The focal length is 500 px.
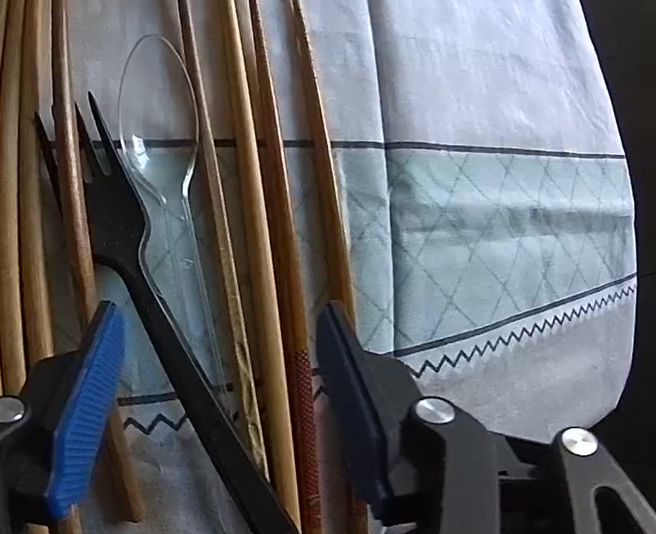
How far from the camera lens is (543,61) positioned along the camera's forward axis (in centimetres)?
27.5

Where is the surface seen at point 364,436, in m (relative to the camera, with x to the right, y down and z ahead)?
(0.007, 0.030, 0.086)

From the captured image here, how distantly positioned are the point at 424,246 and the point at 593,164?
169 mm

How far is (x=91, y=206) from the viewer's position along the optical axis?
0.465 feet

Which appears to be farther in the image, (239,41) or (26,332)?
(239,41)

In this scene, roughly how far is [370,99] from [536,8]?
0.573 ft

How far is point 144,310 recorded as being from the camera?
146 millimetres

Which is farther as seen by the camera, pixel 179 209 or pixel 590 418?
pixel 590 418

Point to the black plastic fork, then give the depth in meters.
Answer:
(134, 264), 0.146 meters

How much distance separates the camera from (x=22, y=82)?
0.430ft

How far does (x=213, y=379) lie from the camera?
0.532 ft

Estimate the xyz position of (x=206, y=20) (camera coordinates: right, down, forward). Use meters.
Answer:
(-0.043, -0.091, 0.166)

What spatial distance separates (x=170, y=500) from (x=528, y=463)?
121mm

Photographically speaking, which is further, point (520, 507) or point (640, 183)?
point (640, 183)

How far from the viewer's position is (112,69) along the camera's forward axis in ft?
0.486

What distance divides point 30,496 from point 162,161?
0.119 m

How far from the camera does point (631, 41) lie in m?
0.677

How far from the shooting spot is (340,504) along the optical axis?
0.607ft
